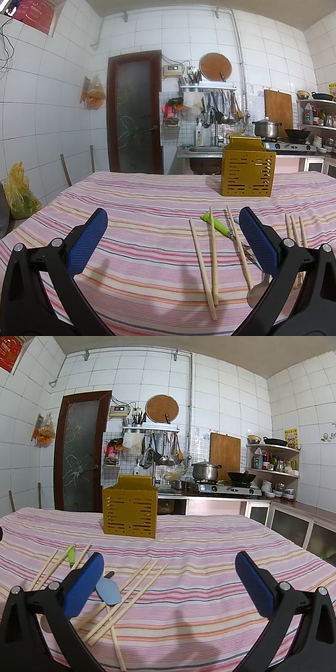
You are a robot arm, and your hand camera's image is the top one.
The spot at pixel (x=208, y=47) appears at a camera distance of 5 feet.
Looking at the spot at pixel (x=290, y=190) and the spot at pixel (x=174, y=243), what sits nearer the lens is the spot at pixel (x=174, y=243).
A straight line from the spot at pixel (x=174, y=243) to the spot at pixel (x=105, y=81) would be 6 feet long.
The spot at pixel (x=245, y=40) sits 4 feet from the camera.
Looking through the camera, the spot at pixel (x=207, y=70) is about 5 feet away.
